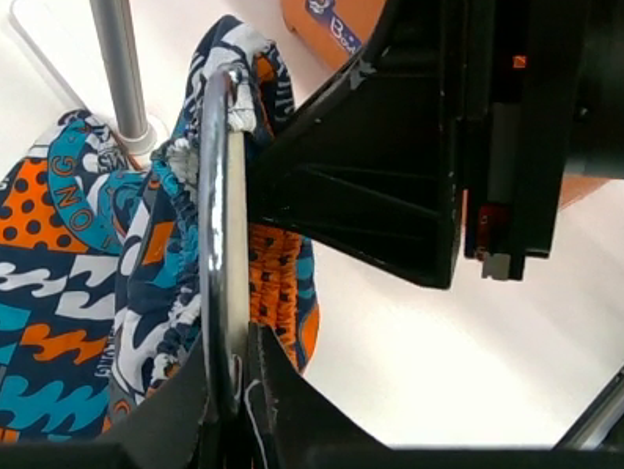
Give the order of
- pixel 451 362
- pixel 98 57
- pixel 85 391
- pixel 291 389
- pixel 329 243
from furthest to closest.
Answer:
1. pixel 98 57
2. pixel 451 362
3. pixel 85 391
4. pixel 329 243
5. pixel 291 389

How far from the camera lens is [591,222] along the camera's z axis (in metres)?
0.60

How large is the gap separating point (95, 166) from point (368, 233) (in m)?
0.38

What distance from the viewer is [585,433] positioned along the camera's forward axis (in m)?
0.52

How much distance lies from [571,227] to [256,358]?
0.55m

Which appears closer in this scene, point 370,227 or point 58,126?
point 370,227

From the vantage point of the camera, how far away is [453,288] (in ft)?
1.81

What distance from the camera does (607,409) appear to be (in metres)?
0.53

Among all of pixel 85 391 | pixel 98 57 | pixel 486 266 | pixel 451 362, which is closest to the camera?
pixel 486 266

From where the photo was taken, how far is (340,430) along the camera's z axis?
8.2cm

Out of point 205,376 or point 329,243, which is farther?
point 329,243

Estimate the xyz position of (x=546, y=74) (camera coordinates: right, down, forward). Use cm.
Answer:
(4.8, -3.3, 13.3)

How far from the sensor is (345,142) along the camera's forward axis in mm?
176

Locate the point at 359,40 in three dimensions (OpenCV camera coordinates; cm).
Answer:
(3.8, -16.0, 51.7)

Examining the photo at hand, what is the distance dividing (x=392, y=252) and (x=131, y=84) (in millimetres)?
311

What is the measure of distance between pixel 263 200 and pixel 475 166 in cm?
7.0

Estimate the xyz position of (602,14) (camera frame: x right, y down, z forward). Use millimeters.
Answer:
(62, -47, 140)

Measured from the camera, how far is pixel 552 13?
126mm

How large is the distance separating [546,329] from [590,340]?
4.0cm

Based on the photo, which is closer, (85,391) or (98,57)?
(85,391)

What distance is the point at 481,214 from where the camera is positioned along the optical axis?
6.67 inches

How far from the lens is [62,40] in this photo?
0.55 meters

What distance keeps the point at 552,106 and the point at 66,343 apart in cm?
40.6
